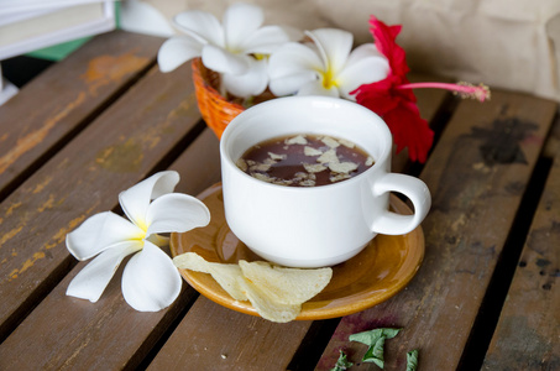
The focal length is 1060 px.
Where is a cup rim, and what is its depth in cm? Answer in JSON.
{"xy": [296, 132], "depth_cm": 59.3}
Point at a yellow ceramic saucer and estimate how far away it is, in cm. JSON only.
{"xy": [346, 276], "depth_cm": 56.3}
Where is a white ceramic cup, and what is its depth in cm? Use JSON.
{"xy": [322, 205], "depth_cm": 52.5}
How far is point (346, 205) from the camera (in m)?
0.530
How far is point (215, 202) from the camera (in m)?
0.613
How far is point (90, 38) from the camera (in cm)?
82.3
